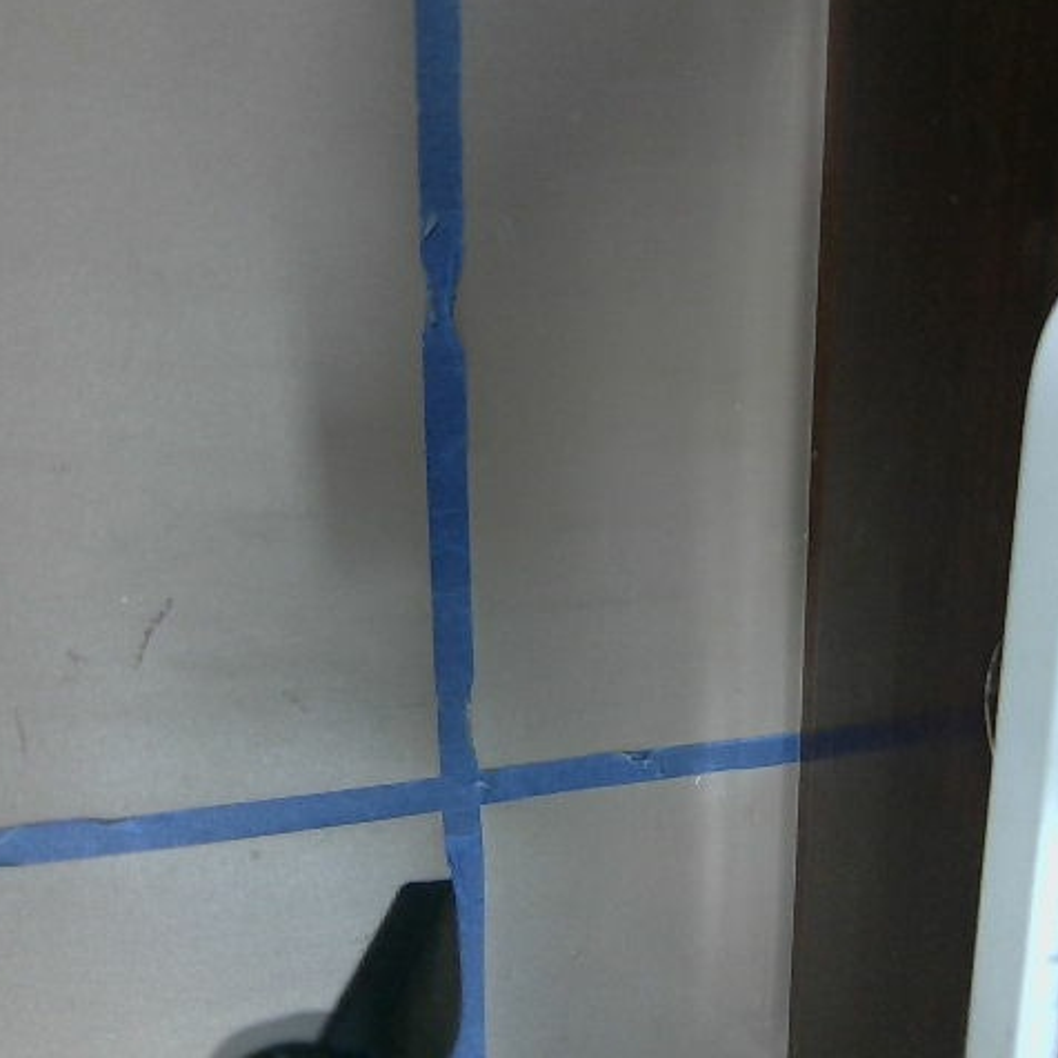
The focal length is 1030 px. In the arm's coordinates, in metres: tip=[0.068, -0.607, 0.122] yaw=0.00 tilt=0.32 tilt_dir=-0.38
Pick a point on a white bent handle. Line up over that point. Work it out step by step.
White bent handle: pixel (1054, 659)
Going straight down, the gripper lands at: (593, 642)
Error right in the image ≈ 0.032 m
Error up in the image ≈ 0.044 m
Image right, in the arm's axes = (cos(yaw), sin(yaw)) = (cos(0.00), sin(0.00)) = (1.000, 0.000)
Image up, in the arm's axes = (-sin(yaw), cos(yaw)) = (0.000, 1.000)
Move = error right × image right + error up × image up = 0.032 × (1.000, 0.000) + 0.044 × (0.000, 1.000) = (0.032, 0.044) m
Target = tip + move = (0.068, -0.607) + (0.032, 0.044) = (0.100, -0.563) m
Length of the move = √(0.032² + 0.044²) = 0.054 m
Lined up to begin with (within 0.02 m)? 0.054 ≥ 0.02, so no
